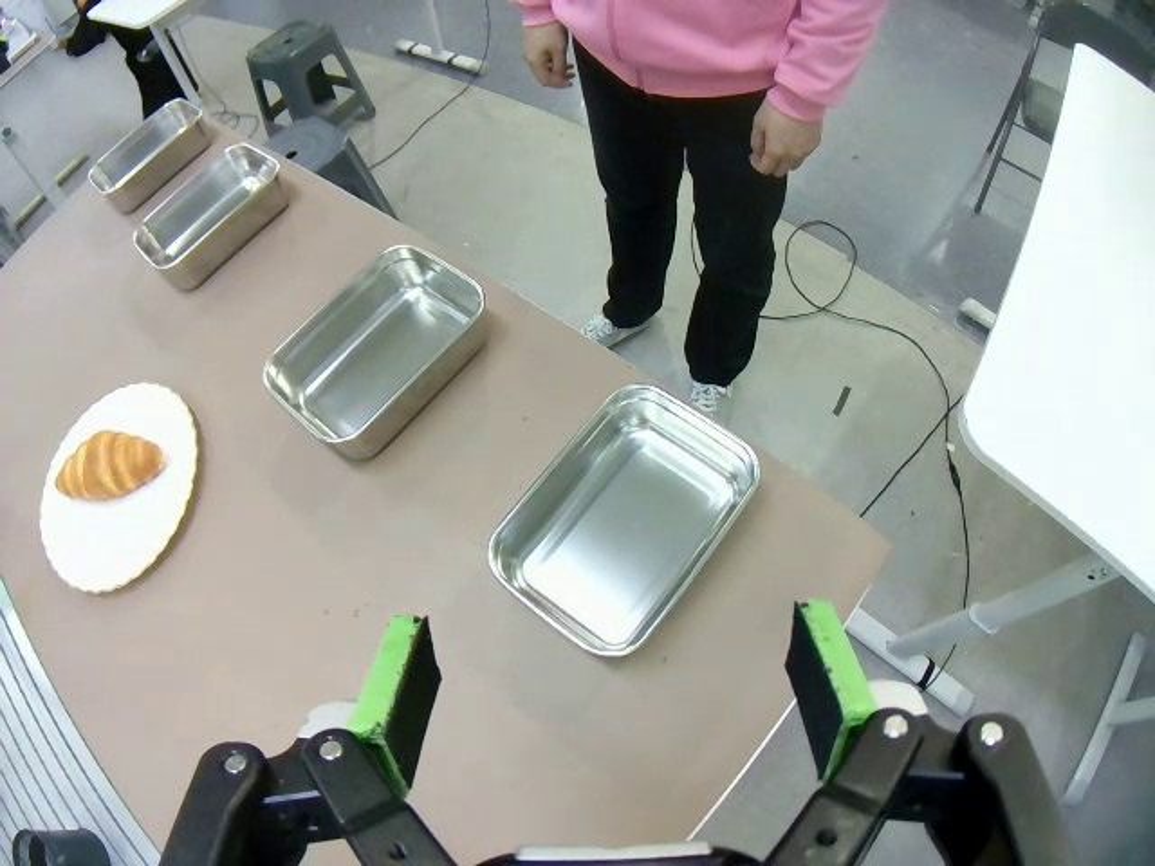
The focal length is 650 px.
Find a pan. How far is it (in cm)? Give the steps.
Position in the image: (623, 513)
Edges: (553, 460), (698, 573)
Span in the image = sqrt((698 - 553)^2 + (573 - 460)^2) = 184 px
True span: about 13.0 cm
Distance = focal length * true span / span in the image = 650 * 13.0 / 184 = 45.9 cm
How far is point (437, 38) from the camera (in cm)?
237.9
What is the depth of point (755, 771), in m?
1.198
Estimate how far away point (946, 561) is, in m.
1.338
